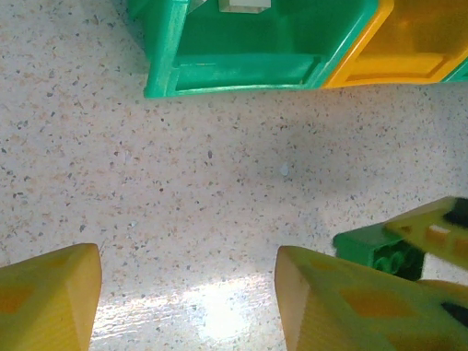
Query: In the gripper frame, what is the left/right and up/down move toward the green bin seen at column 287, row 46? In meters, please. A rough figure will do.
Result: right 0.07; up 0.01
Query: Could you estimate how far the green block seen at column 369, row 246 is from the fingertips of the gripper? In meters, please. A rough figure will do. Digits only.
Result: 0.13
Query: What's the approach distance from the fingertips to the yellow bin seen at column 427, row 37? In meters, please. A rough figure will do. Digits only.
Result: 0.22
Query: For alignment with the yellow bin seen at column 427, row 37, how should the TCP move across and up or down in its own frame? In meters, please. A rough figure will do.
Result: right 0.19; up 0.01
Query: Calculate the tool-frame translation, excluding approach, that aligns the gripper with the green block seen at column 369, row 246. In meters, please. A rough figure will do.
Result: right 0.09; down 0.06
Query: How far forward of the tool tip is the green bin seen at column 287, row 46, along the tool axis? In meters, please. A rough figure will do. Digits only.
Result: 0.18
